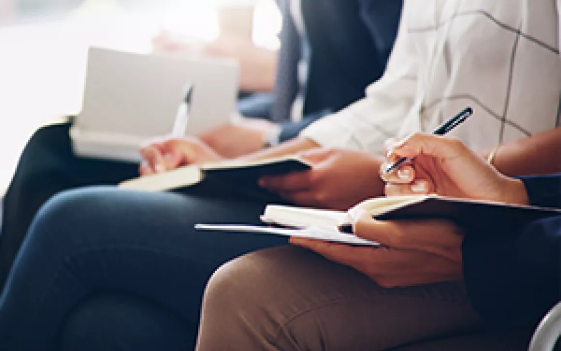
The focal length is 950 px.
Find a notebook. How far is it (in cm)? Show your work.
Pixel: (217, 174)
Edges: (120, 186), (310, 164)
Apparent size = √((310 - 120)² + (186 - 164)²) = 191 px
True size ≈ 22.0 cm
Distance = focal length × true size / apparent size = 950 × 22.0 / 191 = 109.4 cm
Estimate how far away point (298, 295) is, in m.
0.87
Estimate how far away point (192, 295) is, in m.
1.05
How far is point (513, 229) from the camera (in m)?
0.84
